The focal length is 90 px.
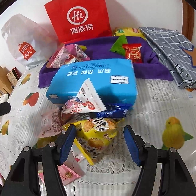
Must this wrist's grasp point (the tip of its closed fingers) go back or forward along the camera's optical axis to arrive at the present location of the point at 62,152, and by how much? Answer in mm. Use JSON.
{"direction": "back", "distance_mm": 62}

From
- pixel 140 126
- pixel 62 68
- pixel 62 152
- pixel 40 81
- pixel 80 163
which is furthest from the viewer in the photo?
pixel 40 81

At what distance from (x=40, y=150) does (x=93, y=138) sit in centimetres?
6.0

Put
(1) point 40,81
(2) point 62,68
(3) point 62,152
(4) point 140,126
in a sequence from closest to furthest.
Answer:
1. (3) point 62,152
2. (4) point 140,126
3. (2) point 62,68
4. (1) point 40,81

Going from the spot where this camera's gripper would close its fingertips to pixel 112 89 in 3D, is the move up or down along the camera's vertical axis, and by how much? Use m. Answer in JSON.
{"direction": "up", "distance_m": 0.054}

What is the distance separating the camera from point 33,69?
0.372m

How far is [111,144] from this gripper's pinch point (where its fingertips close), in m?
0.036

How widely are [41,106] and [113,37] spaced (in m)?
0.343

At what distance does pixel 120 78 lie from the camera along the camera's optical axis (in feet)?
0.429

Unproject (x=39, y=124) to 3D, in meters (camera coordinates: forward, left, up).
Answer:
(0.183, 0.139, -0.059)

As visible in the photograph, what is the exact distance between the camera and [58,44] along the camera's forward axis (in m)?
0.370

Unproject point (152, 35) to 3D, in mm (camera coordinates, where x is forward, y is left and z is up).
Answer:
(226, -185, 220)

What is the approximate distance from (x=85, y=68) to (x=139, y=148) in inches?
5.61

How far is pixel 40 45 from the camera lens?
30.2 cm

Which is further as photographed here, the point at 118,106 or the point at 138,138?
the point at 118,106

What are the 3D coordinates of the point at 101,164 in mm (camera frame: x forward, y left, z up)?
(115, -5, -101)

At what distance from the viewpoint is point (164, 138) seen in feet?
0.380

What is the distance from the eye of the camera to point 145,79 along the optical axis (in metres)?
0.197

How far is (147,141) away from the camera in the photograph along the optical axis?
0.122 meters

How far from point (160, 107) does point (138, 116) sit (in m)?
0.052

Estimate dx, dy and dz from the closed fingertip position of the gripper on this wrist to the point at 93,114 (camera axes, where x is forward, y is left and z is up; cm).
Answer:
(-0.8, 1.0, 2.2)

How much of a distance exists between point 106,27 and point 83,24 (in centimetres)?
8.9

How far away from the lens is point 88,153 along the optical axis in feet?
0.338

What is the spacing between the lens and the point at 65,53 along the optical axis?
0.683ft

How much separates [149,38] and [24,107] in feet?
1.552

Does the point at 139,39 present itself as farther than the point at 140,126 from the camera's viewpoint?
Yes

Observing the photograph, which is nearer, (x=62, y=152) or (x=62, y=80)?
(x=62, y=152)
